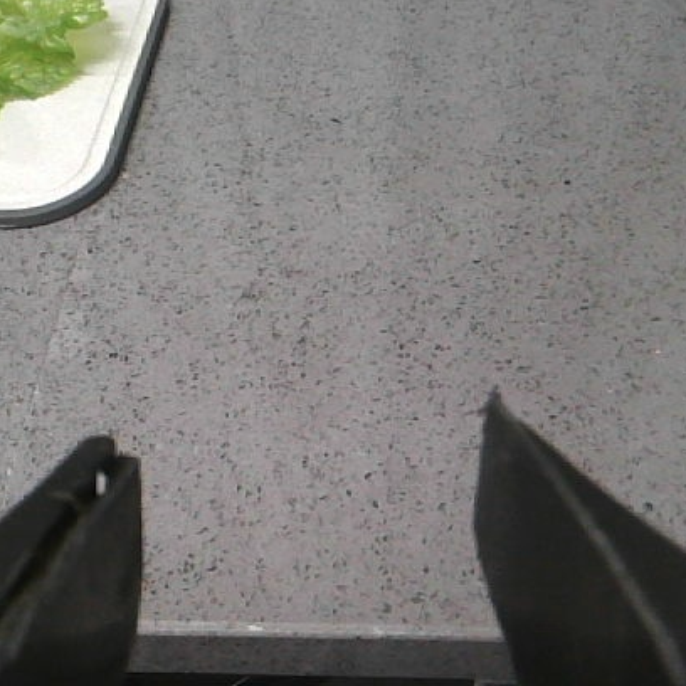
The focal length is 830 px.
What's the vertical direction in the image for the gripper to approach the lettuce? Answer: up
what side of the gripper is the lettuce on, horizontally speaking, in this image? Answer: left
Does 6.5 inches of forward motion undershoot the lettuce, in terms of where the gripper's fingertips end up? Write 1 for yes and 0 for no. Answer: 1
